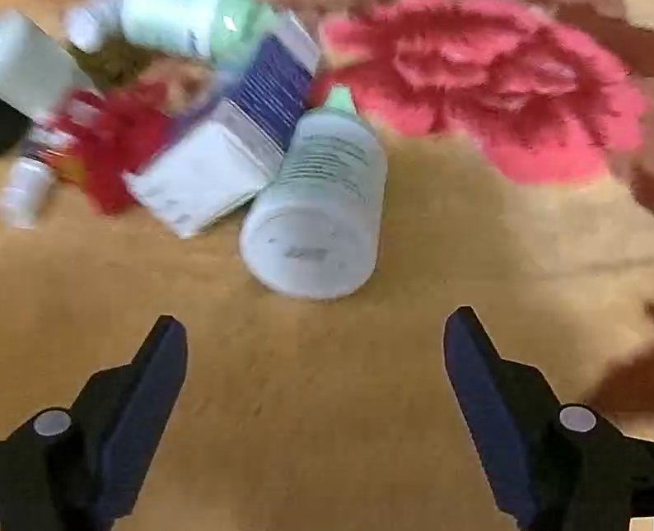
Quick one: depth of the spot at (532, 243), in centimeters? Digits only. 20.8
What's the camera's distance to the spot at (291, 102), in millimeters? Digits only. 200
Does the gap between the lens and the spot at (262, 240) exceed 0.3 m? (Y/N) N.
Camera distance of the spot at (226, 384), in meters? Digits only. 0.159
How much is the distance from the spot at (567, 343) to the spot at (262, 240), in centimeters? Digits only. 11.3
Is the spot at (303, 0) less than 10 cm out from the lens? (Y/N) N.
